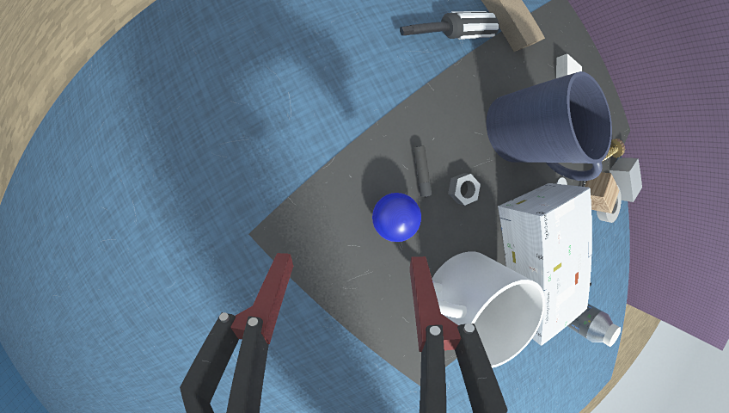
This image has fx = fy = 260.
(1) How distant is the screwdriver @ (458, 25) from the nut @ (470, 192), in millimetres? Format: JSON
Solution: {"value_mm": 160}
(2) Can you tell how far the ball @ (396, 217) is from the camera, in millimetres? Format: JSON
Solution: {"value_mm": 194}
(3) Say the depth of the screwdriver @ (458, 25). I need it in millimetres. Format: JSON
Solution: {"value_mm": 193}
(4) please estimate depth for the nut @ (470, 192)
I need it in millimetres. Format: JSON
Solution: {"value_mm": 238}
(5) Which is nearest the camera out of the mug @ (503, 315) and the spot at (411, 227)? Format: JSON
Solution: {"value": "spot at (411, 227)"}
